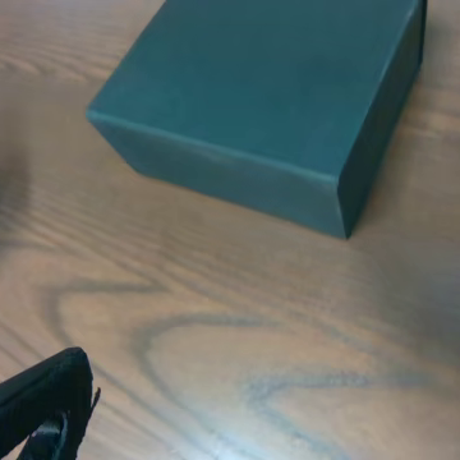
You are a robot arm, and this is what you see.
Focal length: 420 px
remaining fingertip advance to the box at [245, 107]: 20.7 centimeters
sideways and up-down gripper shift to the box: left by 2.8 centimeters, up by 3.0 centimeters
